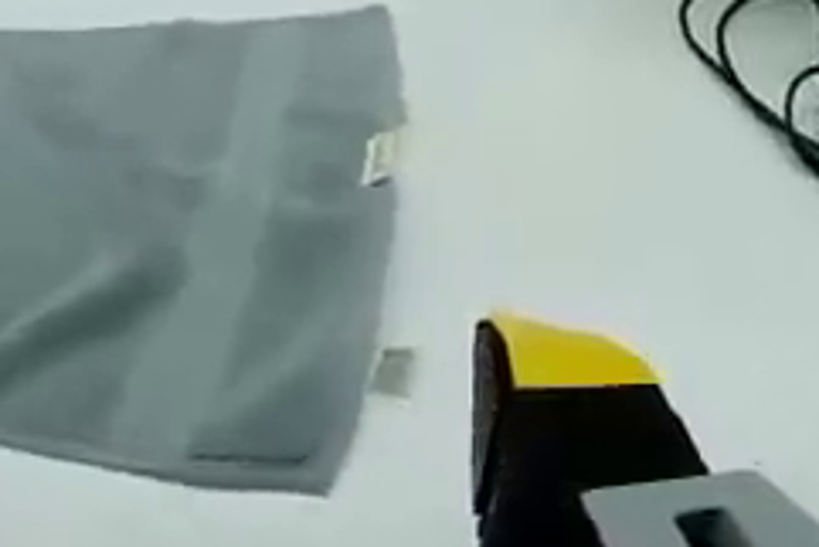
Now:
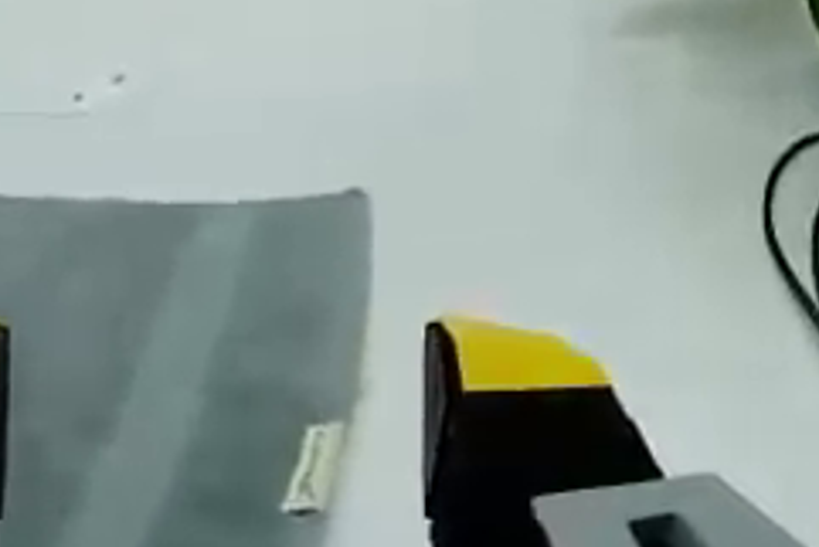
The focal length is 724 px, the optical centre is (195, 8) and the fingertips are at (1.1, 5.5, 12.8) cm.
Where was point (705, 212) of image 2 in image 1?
[635, 23]
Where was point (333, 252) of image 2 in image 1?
[369, 43]
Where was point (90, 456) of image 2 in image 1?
[205, 173]
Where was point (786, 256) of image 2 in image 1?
[697, 41]
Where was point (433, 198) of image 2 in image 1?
[438, 19]
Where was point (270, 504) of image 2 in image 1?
[352, 181]
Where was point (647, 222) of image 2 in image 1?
[596, 23]
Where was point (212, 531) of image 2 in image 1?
[311, 205]
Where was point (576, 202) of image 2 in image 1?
[544, 12]
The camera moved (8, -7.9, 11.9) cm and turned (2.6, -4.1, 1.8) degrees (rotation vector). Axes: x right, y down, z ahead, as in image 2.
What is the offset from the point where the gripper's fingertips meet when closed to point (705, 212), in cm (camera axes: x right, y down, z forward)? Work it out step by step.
Same point in image 1: (635, 23)
Lens distortion: too large to triangulate
Estimated depth: about 26.2 cm
Right of the camera: about 23.4 cm
Down from the camera: about 9.4 cm
Offset = (right, down, depth) - fingertips = (23.4, 9.4, 26.2) - (1.1, 5.5, 12.8) = (22.3, 3.9, 13.4) cm
Is that point where the fingertips would close? no
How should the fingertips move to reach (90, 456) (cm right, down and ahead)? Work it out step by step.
Same point in image 1: (205, 173)
Lens distortion: too large to triangulate
Estimated depth: about 25.5 cm
Right of the camera: about -4.4 cm
Down from the camera: about 18.6 cm
Offset = (right, down, depth) - fingertips = (-4.4, 18.6, 25.5) - (1.1, 5.5, 12.8) = (-5.5, 13.1, 12.7) cm
Is that point where the fingertips would close? no
